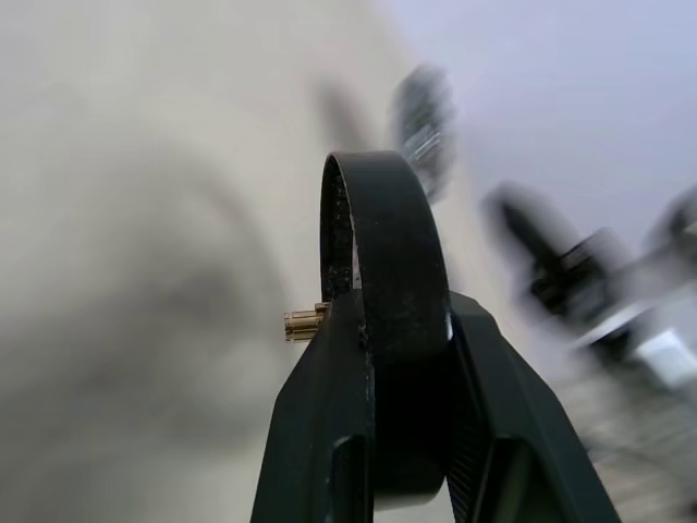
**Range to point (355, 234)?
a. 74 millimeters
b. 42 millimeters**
a.

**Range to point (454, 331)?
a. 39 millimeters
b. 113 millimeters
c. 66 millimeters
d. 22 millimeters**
c.

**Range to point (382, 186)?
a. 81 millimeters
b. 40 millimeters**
a.

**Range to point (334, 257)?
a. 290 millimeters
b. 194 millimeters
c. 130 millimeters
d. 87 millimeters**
c.

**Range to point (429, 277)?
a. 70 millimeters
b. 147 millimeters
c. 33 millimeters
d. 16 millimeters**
a.

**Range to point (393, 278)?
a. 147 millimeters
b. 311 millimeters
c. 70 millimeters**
c.

